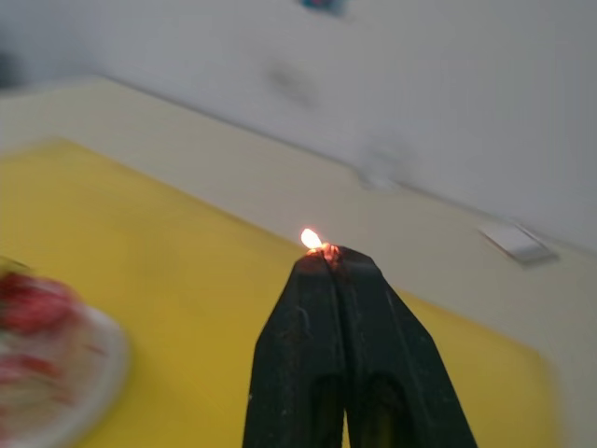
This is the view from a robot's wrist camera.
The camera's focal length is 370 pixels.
### Give the 3D distance separating the spot at pixel 492,253 and the spot at pixel 4,295. Answer in millimetres.
529

### How far back from the lens is the spot at pixel 102,14, in millimetres?
799

### Is the spot at pixel 496,218 nearer the camera than the spot at pixel 317,291, or is it the reverse?
spot at pixel 317,291

### What depth would a depth sensor at the camera report for the spot at pixel 22,406, in millimetres?
224

### Give me the range from the camera to the spot at pixel 492,253. Answer in millimetres.
500

